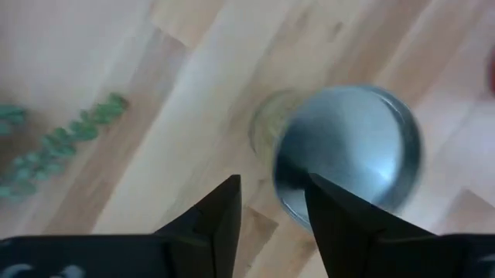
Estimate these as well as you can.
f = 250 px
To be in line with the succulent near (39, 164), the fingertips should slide 15.3 cm left.
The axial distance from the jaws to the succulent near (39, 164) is 5.5 cm.
